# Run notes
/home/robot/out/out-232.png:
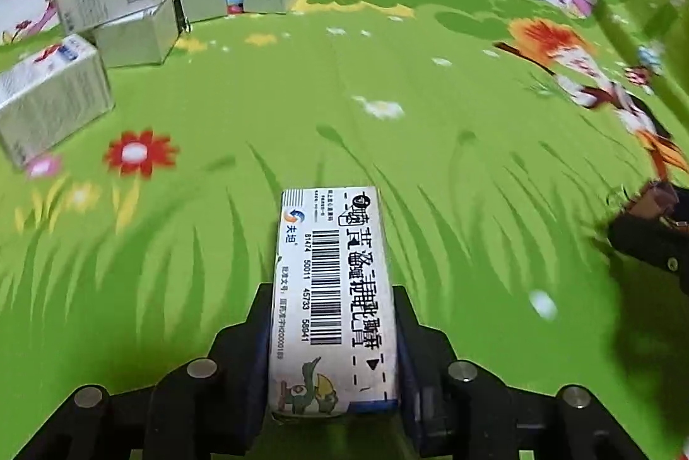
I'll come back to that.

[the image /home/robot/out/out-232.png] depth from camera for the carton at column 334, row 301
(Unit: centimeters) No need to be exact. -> 10
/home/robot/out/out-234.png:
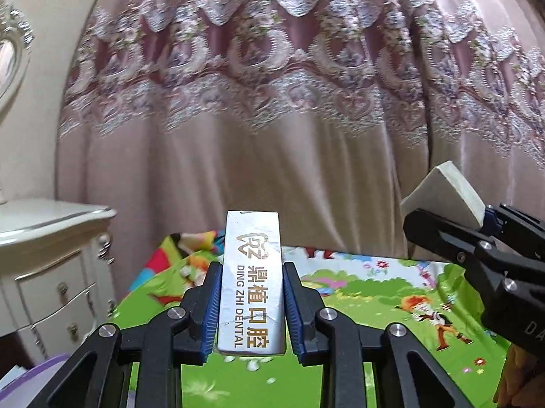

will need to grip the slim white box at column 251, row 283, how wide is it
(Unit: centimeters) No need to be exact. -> 3
